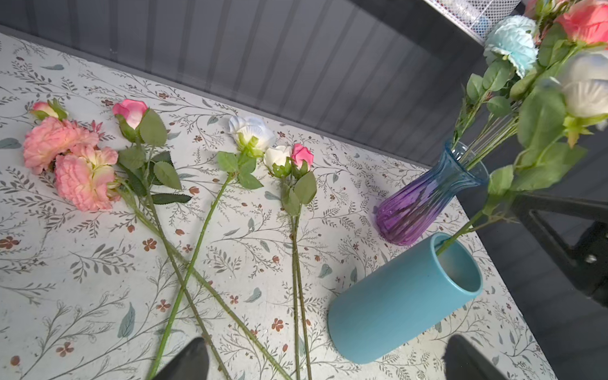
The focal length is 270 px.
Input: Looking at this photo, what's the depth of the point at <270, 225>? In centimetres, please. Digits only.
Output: 47.8
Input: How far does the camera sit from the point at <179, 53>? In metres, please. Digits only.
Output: 0.580
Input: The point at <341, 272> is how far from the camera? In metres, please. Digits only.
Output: 0.486
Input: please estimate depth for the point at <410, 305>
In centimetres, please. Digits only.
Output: 29.5
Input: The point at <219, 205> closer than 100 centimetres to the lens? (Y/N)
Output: Y
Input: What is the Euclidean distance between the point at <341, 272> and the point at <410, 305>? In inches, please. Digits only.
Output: 7.8
